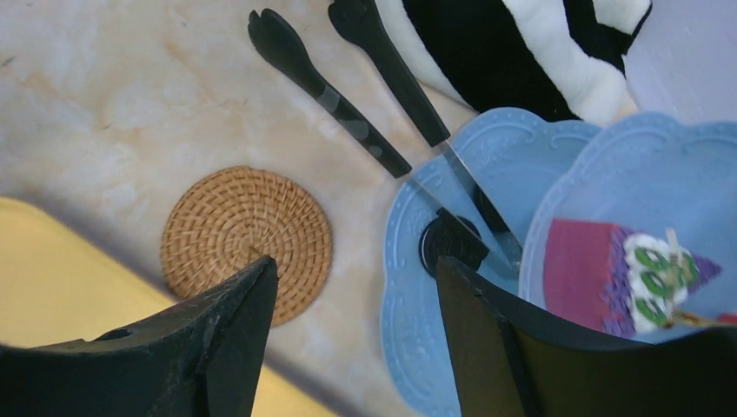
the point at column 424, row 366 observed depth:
252 millimetres
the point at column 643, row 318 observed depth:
138 millimetres
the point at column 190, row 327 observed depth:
78 millimetres
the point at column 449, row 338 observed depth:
128 millimetres
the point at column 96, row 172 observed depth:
209 millimetres
